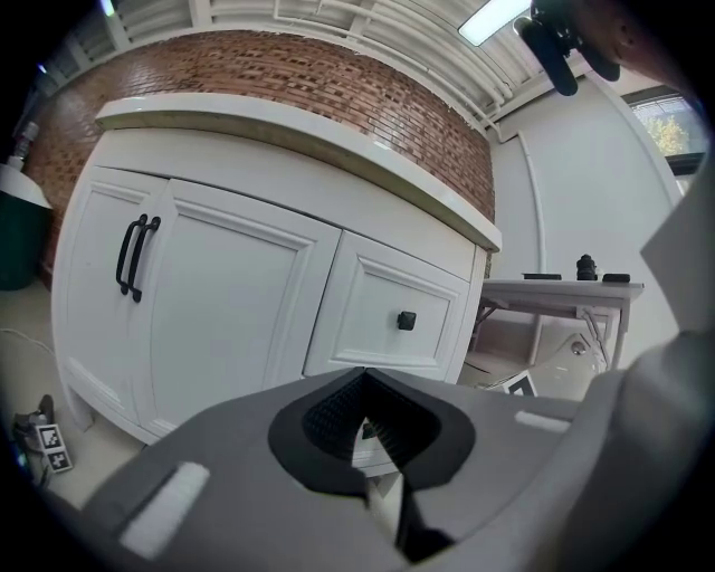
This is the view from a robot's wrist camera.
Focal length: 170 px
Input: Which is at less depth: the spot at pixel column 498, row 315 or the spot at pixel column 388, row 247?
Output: spot at pixel column 388, row 247
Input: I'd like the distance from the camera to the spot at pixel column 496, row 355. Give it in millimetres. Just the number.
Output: 753
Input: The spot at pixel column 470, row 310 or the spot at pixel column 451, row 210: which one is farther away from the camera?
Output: spot at pixel column 470, row 310
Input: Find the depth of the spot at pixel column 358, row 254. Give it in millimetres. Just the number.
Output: 248
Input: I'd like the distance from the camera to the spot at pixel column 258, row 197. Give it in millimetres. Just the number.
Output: 199
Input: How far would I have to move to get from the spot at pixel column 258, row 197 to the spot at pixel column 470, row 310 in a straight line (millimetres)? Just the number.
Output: 454
